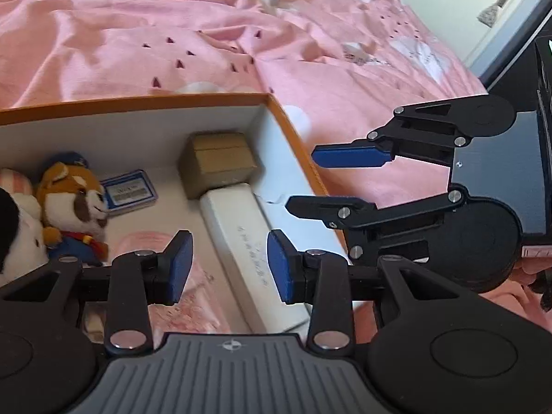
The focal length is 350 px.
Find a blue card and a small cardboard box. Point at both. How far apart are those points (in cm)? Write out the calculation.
Blue card: at (130, 192), depth ≈ 33.1 cm
Small cardboard box: at (218, 161), depth ≈ 33.1 cm
Difference in the image plane ≈ 9.3 cm
Depth difference = 33.1 - 33.1 = 0.0 cm
Straight-line distance = √(difference in the image plane² + depth difference²) = √(9.3² + 0.0²) = 9.3 cm
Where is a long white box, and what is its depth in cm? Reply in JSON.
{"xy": [244, 241], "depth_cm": 32.5}
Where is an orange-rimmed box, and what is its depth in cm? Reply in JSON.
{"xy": [109, 110], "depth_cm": 25.8}
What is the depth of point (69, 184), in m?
0.252
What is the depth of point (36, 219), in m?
0.225
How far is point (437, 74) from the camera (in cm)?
82.4
